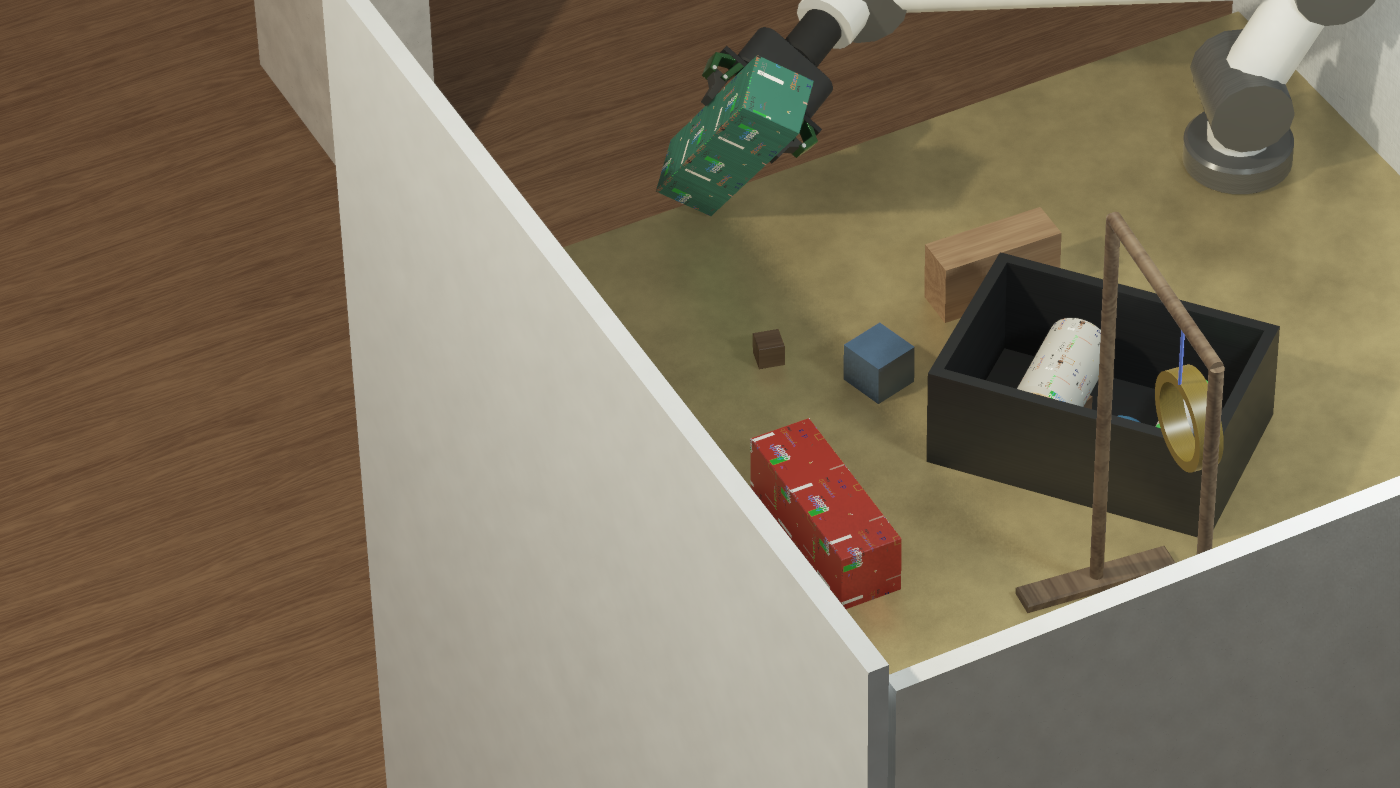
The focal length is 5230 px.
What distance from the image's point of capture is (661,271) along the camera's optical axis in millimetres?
5498

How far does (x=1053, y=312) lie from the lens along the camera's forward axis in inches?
210.02

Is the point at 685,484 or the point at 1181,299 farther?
the point at 1181,299

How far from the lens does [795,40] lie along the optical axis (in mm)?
5520

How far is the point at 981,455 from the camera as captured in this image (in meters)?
5.236

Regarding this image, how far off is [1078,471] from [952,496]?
0.132 meters

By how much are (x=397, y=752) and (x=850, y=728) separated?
1434mm

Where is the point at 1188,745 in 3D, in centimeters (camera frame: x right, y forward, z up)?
(43.8, 469.1, -31.5)

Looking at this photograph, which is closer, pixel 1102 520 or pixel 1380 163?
pixel 1102 520

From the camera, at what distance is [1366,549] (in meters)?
4.640

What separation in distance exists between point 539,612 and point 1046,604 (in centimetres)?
50.5

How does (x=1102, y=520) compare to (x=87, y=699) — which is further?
(x=87, y=699)

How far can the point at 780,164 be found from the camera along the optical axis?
708.3cm

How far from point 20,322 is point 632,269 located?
1.595 m

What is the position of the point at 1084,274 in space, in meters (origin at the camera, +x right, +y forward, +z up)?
(0.390, 5.301, 0.121)

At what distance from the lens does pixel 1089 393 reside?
17.224 ft

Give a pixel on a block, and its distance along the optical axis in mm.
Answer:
[977, 254], 5400 mm

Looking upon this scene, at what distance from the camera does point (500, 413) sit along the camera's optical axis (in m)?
5.096
